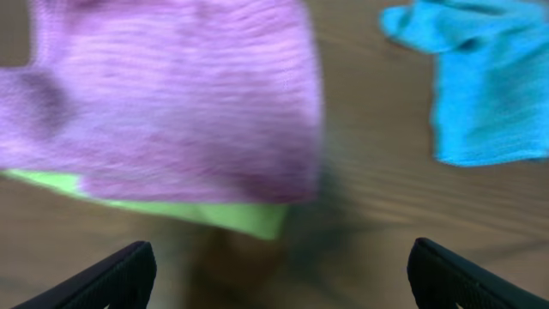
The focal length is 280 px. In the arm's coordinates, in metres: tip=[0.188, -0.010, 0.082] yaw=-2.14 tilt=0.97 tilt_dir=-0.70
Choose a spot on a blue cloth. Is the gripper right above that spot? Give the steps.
Blue cloth: at (485, 35)
Going straight down, the gripper lands at: (245, 278)
Error right in the picture: about 0.240 m
Error up in the picture: about 0.243 m
Picture right, in the arm's axes = (cos(yaw), sin(yaw)) = (cos(-2.14), sin(-2.14)) = (-0.539, -0.842)
Picture up, in the arm's axes = (-sin(yaw), cos(yaw)) = (0.842, -0.539)
Move = error right * picture right + error up * picture up = 0.240 * (-0.539, -0.842) + 0.243 * (0.842, -0.539) = (0.075, -0.333) m
Goal = tip + move = (0.188, -0.010) + (0.075, -0.333) = (0.263, -0.343) m
Distance to move = sqrt(0.075^2 + (-0.333)^2) = 0.341 m
Lined up (within 0.02 m)? 0.341 >= 0.02, so no
